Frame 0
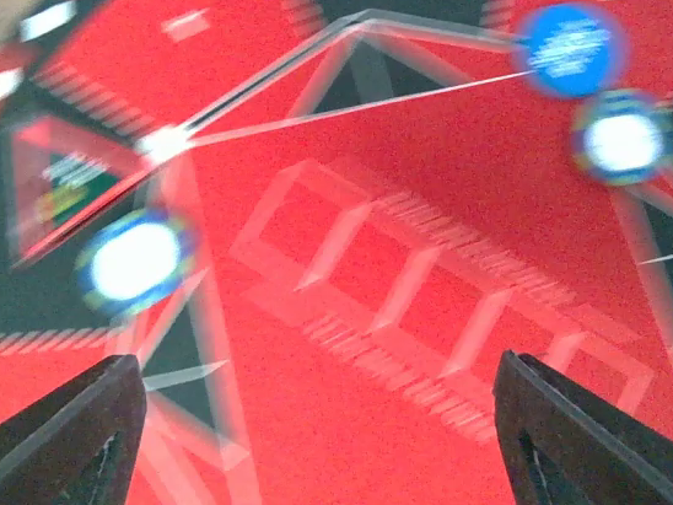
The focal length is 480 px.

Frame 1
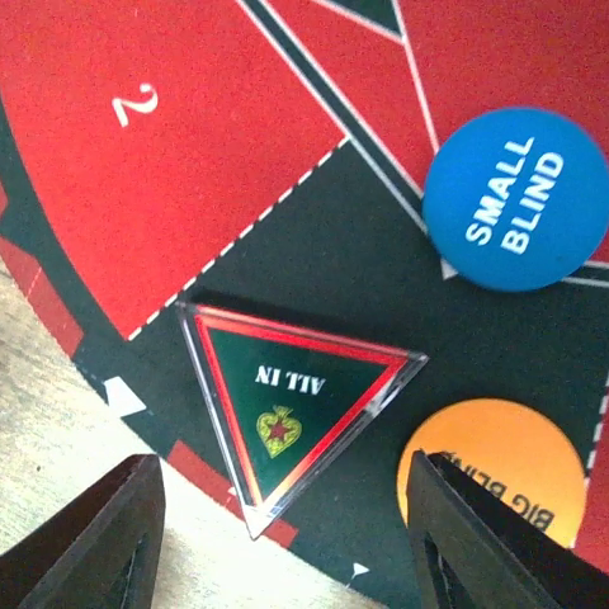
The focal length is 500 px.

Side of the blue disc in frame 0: right.
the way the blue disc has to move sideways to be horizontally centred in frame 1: left.
